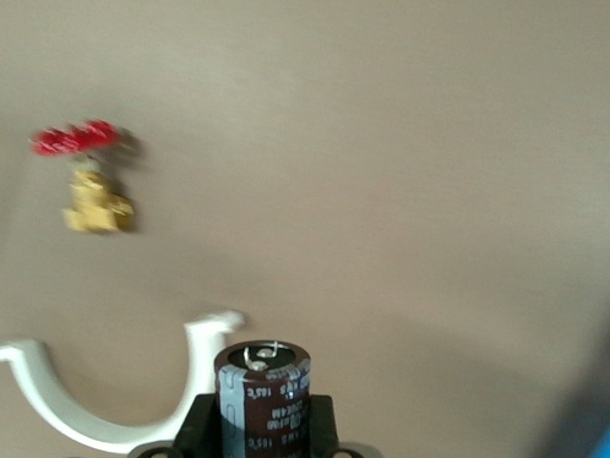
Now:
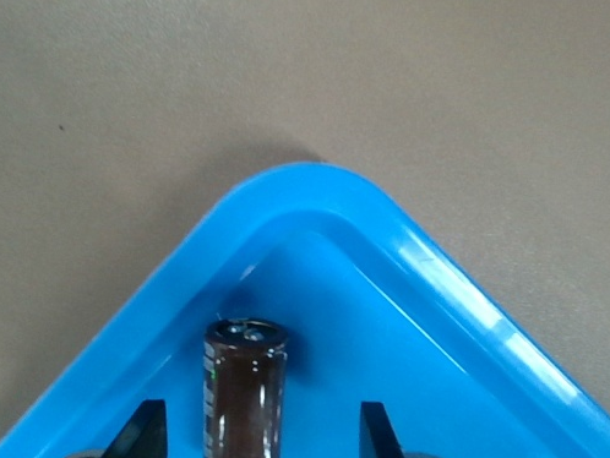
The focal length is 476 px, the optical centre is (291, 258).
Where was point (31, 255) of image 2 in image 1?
[536, 369]
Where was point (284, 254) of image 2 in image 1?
out of view
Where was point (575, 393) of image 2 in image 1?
out of view
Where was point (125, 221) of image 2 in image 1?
[593, 332]
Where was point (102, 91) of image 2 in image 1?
[560, 264]
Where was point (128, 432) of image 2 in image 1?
on the gripper
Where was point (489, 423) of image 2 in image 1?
out of view
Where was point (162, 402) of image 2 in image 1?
on the gripper
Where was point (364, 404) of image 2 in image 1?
on the gripper
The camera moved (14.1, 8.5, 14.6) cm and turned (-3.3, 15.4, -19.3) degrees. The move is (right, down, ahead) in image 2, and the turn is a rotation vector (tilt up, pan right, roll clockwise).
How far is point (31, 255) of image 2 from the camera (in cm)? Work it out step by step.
Same point in image 1: (536, 369)
Lens distortion: small
With the camera's turn undone = (536, 369) rotated by (3.3, -15.4, 19.3) degrees = (351, 380)
Parallax in x = 351 − 31 = 320 px
Pixels from centre = 351 − 291 = 60 px
Depth = (focal length × move right − pixels from centre × move ahead) ÷ parallax = (476 × 14.1 − 60 × 14.6) ÷ 320 = (6711.6 − 876) ÷ 320 = 5835.6 ÷ 320 = 18.2 cm
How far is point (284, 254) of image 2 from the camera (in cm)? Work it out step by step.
Same point in image 1: out of view, so can't triangulate
Depth ≈ 17.6 cm
